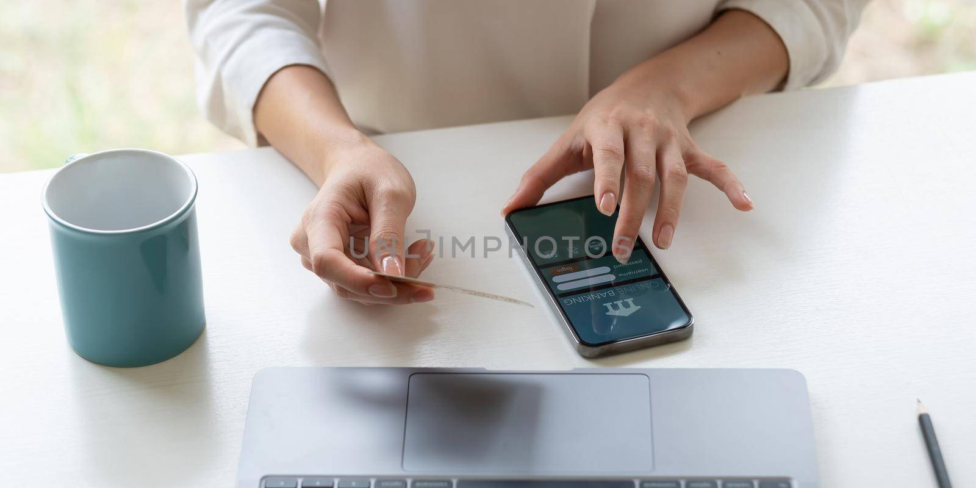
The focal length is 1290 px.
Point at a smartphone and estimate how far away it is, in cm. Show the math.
Position in the image: (596, 279)
Opposite edges: (520, 209), (668, 341)
Size in the image = √((668 − 520)² + (341 − 209)²) = 198 px
Physical size ≈ 11.6 cm
Depth = focal length × physical size / size in the image = 1290 × 11.6 / 198 = 75.6 cm
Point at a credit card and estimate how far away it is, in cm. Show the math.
Position in the image: (452, 289)
Opposite edges: (370, 271), (534, 307)
Size in the image = √((534 − 370)² + (307 − 271)²) = 168 px
Physical size ≈ 8.9 cm
Depth = focal length × physical size / size in the image = 1290 × 8.9 / 168 = 68.3 cm
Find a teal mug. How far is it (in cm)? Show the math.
Position in the image: (127, 255)
Opposite edges: (115, 149), (141, 364)
Size in the image = √((141 − 115)² + (364 − 149)²) = 217 px
Physical size ≈ 11.5 cm
Depth = focal length × physical size / size in the image = 1290 × 11.5 / 217 = 68.4 cm
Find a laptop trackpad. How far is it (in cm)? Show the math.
Position in the image: (528, 424)
Opposite edges: (407, 424), (649, 424)
Size in the image = 649 − 407 = 242 px
Physical size ≈ 12.8 cm
Depth = focal length × physical size / size in the image = 1290 × 12.8 / 242 = 68.2 cm
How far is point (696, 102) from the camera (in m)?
0.866
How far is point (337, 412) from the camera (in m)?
0.685
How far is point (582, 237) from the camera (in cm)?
78.3
